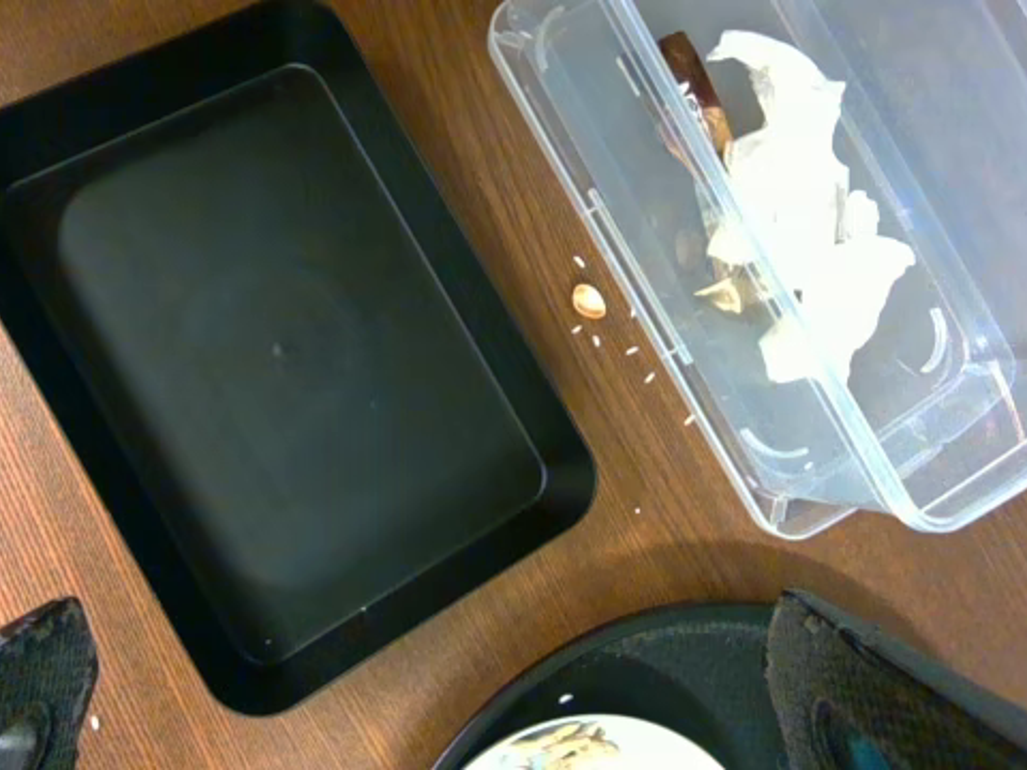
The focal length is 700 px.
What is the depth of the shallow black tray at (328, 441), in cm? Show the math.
Actual size ≈ 28.0 cm
Edge pixels: (111, 67), (425, 617)
Size in pixels = sqrt((425 - 111)^2 + (617 - 67)^2) = 633 px
Distance from the camera = focal length * actual size / size in pixels = 700 * 28.0 / 633 = 31.0 cm
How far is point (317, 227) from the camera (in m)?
0.341
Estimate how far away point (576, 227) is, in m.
0.370
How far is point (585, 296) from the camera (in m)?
0.363
